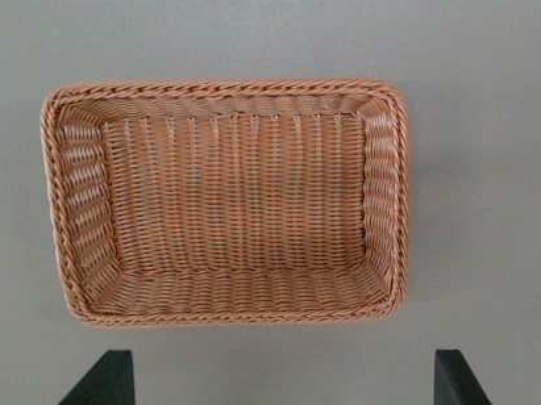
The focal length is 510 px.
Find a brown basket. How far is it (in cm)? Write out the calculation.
Location: (223, 94)
Endpoints: (50, 206), (408, 198)
Span in the image = sqrt((408 - 50)^2 + (206 - 198)^2) = 358 px
Real span: about 34.2 cm
Depth = focal length * real span / span in the image = 510 * 34.2 / 358 = 48.7 cm
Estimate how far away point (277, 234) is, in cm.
56.0
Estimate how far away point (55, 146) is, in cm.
47.4
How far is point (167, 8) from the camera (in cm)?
51.5
